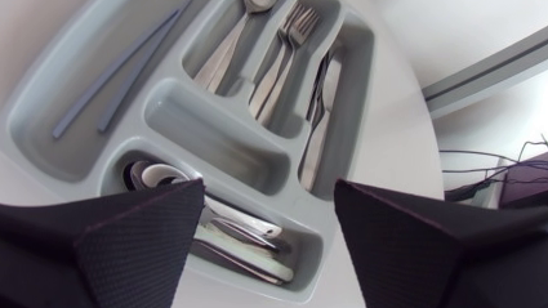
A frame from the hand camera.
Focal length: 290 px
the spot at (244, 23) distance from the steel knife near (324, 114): 13.9 cm
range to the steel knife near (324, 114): 33.9 cm
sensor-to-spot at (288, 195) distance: 24.0 cm
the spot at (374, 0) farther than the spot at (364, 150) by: 23.2 cm
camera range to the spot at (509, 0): 45.6 cm
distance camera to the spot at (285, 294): 22.6 cm
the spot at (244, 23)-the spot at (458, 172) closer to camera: the spot at (244, 23)
